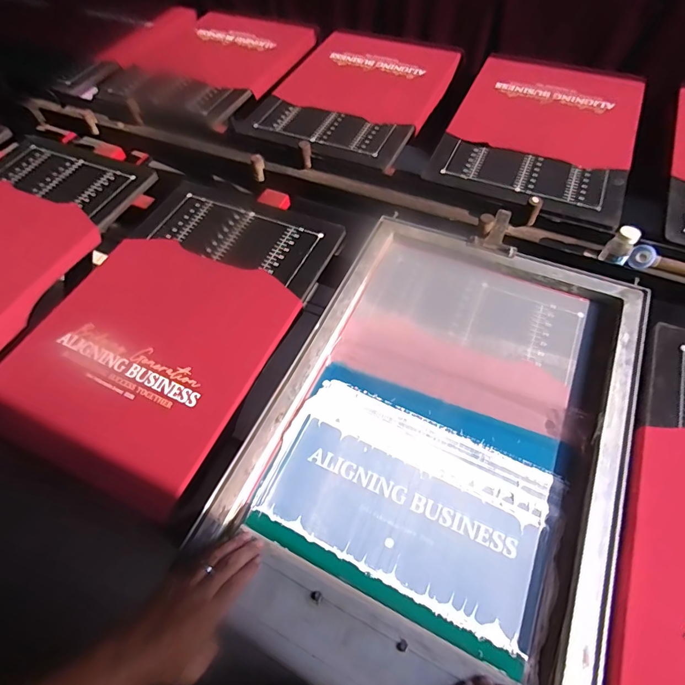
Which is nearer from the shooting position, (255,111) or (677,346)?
(677,346)

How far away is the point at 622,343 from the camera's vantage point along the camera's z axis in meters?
0.61

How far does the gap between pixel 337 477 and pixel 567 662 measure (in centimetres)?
31.2

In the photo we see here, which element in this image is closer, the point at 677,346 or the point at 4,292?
the point at 677,346

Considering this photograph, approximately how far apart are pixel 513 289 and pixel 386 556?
47.2cm

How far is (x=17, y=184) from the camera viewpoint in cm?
90.3

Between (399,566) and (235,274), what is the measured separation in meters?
0.55

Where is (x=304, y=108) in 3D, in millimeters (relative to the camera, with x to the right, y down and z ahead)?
(-92, -572, 1010)

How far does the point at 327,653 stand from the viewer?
1.394 ft

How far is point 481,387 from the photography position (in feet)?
2.02

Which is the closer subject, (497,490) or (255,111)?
(497,490)

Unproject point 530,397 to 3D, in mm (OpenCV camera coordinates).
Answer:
(277, 81, 609)

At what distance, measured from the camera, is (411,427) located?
594mm

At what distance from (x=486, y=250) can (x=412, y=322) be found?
0.19 meters

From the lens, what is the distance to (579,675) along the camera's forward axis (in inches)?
16.61

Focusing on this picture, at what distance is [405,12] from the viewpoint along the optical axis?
4.866ft

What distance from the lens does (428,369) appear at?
2.086ft

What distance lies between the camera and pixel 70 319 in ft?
2.38

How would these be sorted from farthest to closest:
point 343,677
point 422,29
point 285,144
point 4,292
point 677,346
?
point 422,29, point 285,144, point 4,292, point 677,346, point 343,677

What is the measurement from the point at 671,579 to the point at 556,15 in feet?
5.20

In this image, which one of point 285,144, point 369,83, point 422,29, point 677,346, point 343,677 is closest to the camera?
point 343,677

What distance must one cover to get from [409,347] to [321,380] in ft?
0.50

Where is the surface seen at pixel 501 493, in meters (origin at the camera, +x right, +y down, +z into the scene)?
(0.207, 0.198, 0.540)
